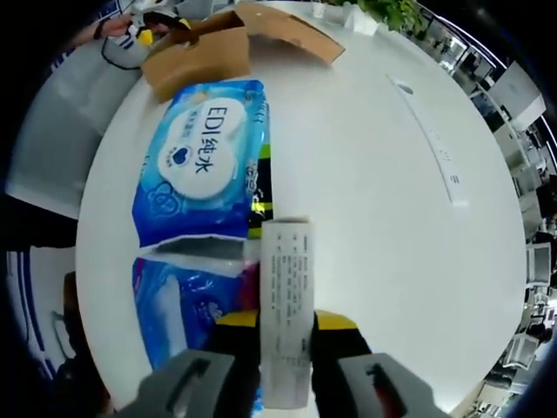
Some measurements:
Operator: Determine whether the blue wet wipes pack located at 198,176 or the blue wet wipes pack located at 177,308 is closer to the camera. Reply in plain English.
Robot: The blue wet wipes pack located at 177,308, by the look of it.
